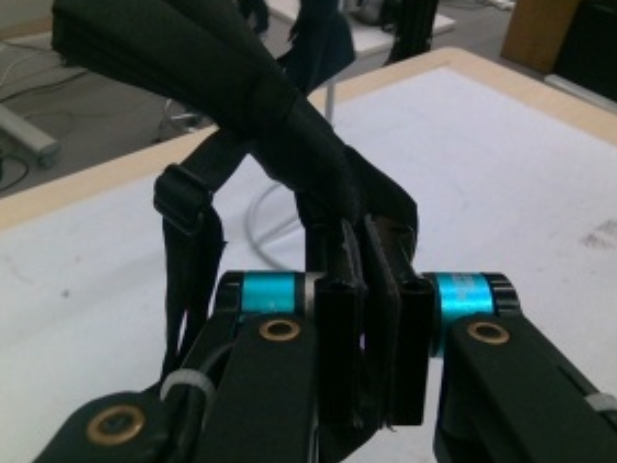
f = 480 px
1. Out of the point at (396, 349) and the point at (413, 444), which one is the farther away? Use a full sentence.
Seen from the camera, of the point at (396, 349) and the point at (413, 444) the further one is the point at (413, 444).
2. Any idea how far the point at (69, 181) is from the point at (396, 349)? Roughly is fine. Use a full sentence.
Going straight from the point at (69, 181) to the point at (396, 349) covers 442 millimetres.
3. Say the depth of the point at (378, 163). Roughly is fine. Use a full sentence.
The point at (378, 163) lies at roughly 455 millimetres from the camera.
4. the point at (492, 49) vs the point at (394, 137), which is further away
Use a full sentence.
Ranking the point at (492, 49) and the point at (394, 137) by depth, the farther comes out as the point at (492, 49).
